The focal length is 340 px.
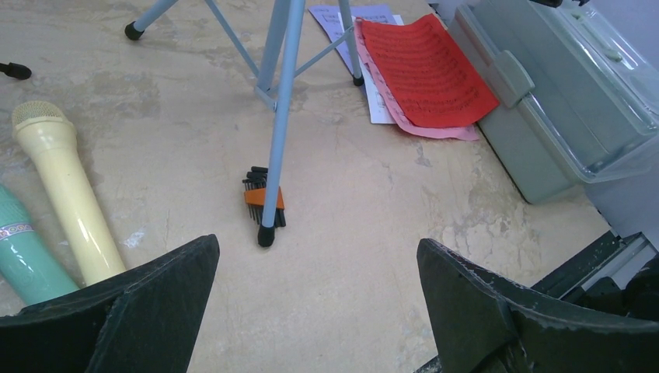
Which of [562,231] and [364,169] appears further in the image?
[562,231]

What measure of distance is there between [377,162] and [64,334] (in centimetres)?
47.9

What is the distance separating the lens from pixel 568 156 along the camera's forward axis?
509mm

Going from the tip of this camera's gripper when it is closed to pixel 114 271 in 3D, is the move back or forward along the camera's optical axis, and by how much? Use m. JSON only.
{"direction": "forward", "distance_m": 0.151}

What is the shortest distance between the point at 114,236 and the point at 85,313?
12.61 inches

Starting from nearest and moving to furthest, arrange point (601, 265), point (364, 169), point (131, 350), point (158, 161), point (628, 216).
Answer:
point (131, 350) → point (158, 161) → point (364, 169) → point (601, 265) → point (628, 216)

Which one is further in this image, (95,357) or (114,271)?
(114,271)

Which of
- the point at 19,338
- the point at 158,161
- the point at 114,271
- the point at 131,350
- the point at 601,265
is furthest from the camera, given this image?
the point at 601,265

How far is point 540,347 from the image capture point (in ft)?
0.200

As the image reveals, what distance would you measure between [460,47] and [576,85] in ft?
0.802

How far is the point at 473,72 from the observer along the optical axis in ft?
2.129

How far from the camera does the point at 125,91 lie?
1.408 ft

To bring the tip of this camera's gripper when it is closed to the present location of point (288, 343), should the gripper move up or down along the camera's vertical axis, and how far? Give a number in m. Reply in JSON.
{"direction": "down", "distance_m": 0.137}

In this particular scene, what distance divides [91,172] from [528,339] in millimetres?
428

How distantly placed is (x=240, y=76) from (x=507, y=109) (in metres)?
0.459

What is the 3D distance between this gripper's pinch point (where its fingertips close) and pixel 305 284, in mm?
253

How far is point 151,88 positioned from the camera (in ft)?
1.458

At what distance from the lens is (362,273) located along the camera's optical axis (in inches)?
16.44

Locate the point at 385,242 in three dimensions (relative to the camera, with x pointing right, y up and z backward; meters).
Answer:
(0.070, -0.073, -0.453)

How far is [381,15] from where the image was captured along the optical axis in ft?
2.450

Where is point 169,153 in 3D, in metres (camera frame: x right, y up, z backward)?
(-0.201, 0.042, -0.406)

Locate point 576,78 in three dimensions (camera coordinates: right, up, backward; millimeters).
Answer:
(366, 166, -501)

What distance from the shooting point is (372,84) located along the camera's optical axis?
23.43 inches

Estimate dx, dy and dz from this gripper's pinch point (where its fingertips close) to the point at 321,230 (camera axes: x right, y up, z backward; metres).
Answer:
(-0.008, -0.030, -0.279)

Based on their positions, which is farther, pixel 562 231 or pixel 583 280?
pixel 562 231

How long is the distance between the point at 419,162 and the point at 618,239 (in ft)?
1.554

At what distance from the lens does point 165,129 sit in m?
0.420
